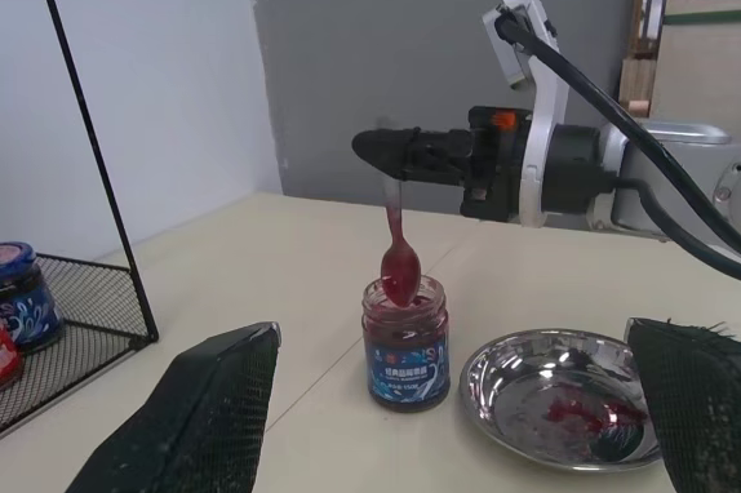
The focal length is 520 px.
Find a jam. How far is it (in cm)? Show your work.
Pixel: (406, 338)
Edges: (365, 346), (447, 342)
Apparent span = √((447 − 365)² + (346 − 342)²) = 82 px
Real span ≈ 5.4 cm
Depth = focal length × real span ÷ apparent span = 520 × 5.4 ÷ 82 = 34.2 cm
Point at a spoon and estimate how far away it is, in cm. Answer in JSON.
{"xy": [400, 263], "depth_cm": 30.8}
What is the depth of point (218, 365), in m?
0.07
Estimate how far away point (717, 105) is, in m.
0.63
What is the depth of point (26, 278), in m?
0.44
